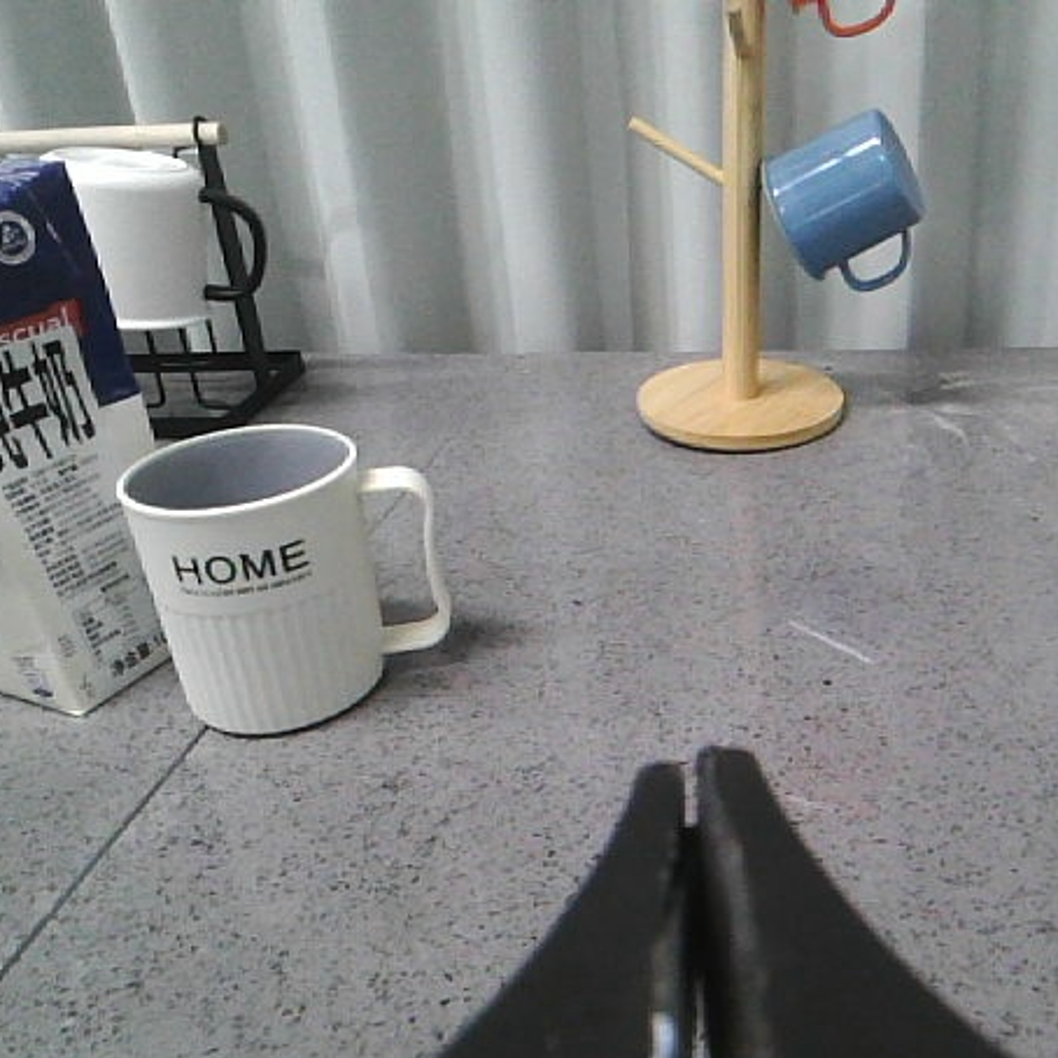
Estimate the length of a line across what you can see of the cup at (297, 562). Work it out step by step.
Actual size ≈ 11.8 cm
Opposite edges: (251, 427), (347, 709)
Size in the image = sqrt((347 - 251)^2 + (709 - 427)^2) = 298 px
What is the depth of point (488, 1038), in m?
0.069
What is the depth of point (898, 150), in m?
0.613
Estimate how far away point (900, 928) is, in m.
0.334
